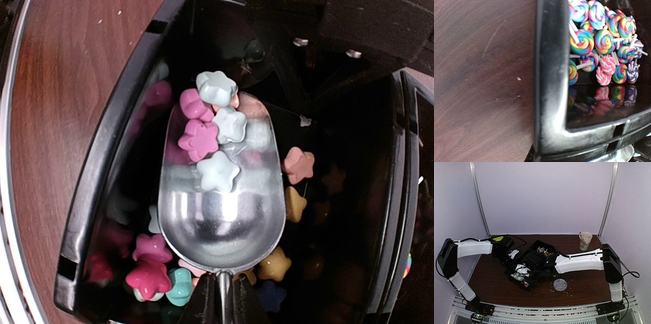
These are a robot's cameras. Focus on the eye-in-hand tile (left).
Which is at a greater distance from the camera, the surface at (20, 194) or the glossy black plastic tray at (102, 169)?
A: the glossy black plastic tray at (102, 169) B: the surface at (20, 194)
B

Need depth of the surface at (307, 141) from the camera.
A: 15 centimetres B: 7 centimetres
A

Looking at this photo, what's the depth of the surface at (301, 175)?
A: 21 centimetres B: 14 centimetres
B

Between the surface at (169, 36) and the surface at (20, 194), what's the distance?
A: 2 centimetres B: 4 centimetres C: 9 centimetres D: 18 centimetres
D

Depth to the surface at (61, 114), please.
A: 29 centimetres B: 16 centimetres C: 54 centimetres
B

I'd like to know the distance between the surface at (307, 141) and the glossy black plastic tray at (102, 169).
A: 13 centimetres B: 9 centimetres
A

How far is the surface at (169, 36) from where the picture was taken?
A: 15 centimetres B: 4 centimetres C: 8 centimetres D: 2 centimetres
C

